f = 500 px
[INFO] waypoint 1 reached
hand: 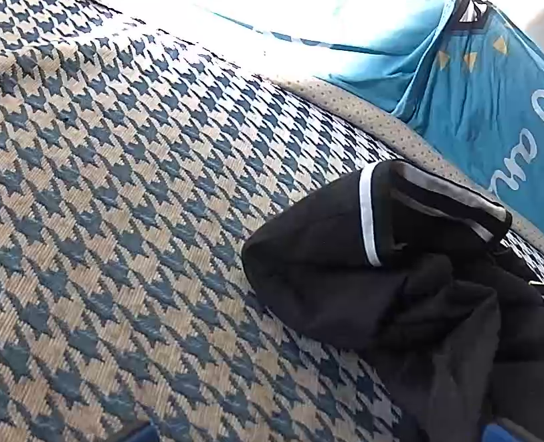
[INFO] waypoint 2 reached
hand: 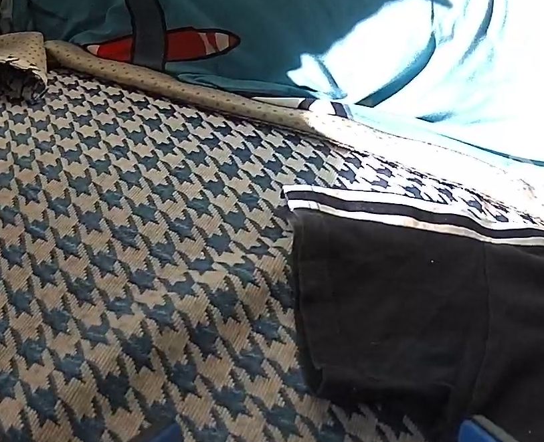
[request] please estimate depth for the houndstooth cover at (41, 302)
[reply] around 233 millimeters
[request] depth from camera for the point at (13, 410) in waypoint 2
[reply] around 181 millimeters
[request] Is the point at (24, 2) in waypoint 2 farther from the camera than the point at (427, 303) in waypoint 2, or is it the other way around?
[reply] the point at (24, 2) in waypoint 2
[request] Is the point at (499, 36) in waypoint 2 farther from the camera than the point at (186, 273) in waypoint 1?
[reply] yep
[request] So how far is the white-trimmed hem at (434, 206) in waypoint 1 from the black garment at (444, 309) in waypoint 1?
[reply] around 57 millimeters
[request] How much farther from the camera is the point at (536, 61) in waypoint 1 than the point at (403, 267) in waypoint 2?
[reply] 199 millimeters
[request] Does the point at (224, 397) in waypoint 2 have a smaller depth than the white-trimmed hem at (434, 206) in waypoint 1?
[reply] yep
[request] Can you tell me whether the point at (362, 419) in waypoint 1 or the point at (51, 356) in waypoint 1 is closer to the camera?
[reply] the point at (51, 356) in waypoint 1
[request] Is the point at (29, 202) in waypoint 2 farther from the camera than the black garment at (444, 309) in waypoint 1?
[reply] yep
